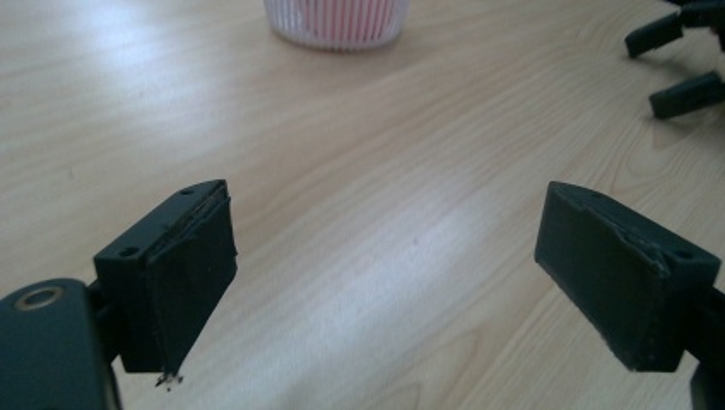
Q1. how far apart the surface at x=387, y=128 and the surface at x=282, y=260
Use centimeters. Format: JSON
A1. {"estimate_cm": 12.2}

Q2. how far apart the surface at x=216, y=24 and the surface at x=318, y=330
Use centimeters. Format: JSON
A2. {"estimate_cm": 29.3}

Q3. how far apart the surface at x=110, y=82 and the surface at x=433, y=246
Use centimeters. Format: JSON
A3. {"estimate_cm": 25.7}

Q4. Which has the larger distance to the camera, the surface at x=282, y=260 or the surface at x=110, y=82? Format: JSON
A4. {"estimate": "surface at x=110, y=82"}

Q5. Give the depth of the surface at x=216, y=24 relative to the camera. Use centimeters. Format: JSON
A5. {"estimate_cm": 33.0}

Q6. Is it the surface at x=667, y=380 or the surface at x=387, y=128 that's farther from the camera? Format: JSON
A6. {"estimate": "surface at x=387, y=128"}

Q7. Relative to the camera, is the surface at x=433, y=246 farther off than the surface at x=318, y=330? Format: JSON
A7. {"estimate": true}

